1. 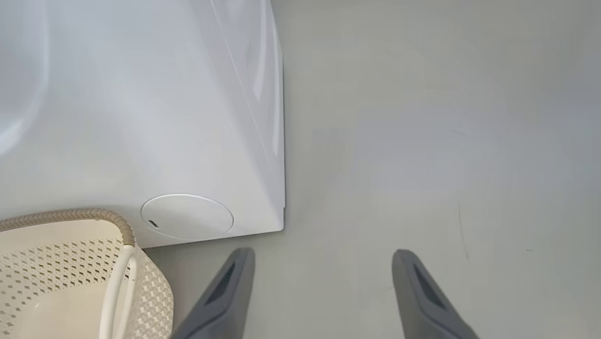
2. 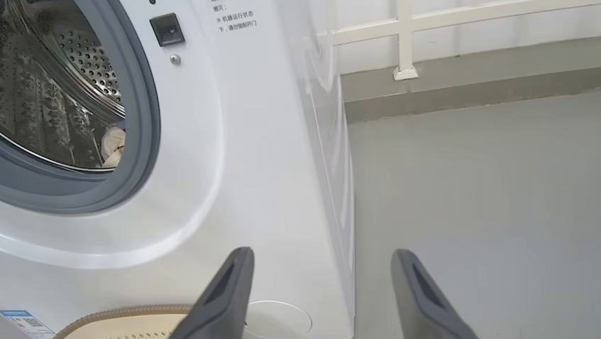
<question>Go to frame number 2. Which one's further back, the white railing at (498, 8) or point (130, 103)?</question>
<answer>The white railing at (498, 8) is more distant.</answer>
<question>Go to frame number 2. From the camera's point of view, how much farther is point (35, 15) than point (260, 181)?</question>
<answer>30.7 cm.</answer>
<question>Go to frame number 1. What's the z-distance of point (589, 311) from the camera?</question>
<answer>It's 33.5 cm away.</answer>
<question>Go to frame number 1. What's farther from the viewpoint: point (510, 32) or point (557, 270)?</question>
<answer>point (510, 32)</answer>
